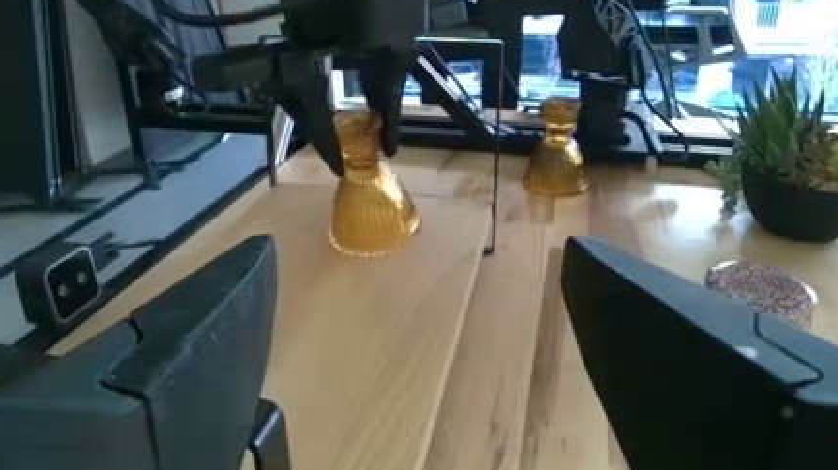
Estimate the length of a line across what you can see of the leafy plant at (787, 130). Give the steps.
True span ~ 9.4 cm
Endpoints: (778, 75), (797, 184)
Span in pixels = sqrt((797 - 778)**2 + (184 - 75)**2) = 111 px
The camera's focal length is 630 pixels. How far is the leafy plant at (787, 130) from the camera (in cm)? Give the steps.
Depth = focal length * true span / span in pixels = 630 * 9.4 / 111 = 53.4 cm
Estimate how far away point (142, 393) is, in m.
0.057
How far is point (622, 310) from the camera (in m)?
0.086
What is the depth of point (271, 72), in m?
0.357
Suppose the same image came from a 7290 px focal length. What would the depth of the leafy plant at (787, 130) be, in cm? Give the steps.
Depth = focal length * true span / span in pixels = 7290 * 9.4 / 111 = 617.4 cm
